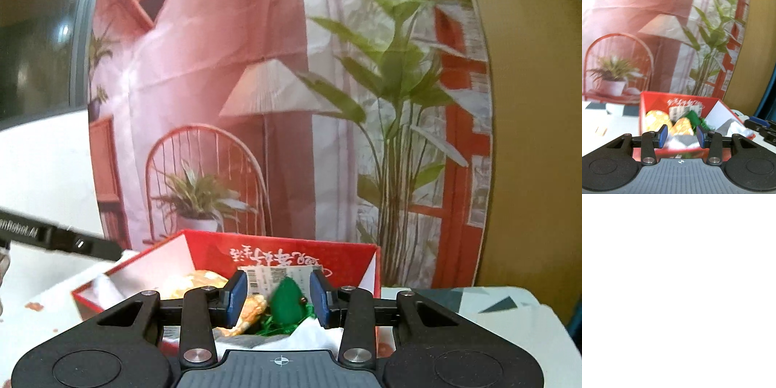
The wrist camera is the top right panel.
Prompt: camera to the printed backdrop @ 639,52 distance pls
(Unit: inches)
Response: About 18.5 in.

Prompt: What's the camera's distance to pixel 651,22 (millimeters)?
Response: About 415 mm.

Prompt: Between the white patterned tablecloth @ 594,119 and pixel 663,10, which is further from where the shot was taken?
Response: Pixel 663,10.

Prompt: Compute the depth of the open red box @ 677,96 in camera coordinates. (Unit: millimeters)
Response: About 364 mm.

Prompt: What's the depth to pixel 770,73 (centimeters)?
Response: About 53.9 cm.

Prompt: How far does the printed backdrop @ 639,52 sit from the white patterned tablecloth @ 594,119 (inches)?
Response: About 13.8 in.

